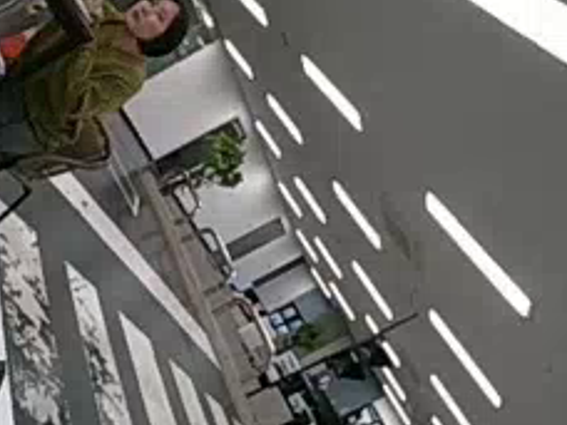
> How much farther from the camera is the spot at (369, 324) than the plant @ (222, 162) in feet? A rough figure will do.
4 feet
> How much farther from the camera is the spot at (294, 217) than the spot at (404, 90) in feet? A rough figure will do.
9 feet
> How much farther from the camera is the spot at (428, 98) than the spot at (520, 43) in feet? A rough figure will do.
4 feet
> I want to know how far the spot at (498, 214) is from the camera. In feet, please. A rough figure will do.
13 feet
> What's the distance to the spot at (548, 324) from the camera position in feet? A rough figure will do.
14 feet
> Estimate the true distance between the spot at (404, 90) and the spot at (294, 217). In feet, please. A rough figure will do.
10 feet
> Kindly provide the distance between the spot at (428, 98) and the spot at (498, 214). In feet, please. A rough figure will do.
3 feet
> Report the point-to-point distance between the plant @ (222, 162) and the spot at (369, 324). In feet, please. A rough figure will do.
11 feet
